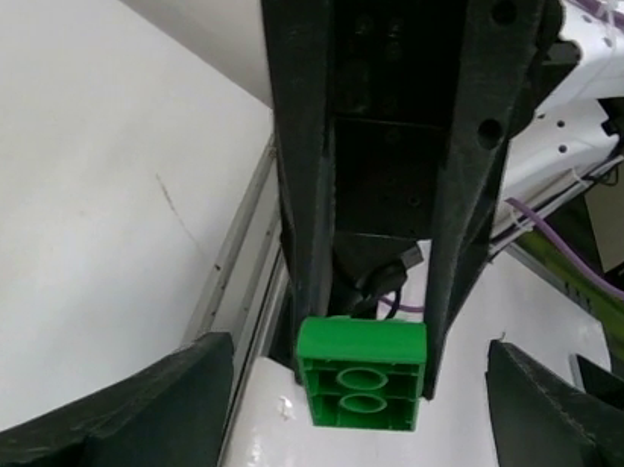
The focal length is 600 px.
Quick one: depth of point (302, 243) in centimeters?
17.9

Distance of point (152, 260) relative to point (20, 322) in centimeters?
12.5

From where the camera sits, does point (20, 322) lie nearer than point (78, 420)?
No.

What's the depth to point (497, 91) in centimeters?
17.2

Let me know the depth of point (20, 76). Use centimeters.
57.5

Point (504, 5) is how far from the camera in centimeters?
16.7

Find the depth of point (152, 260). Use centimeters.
54.0

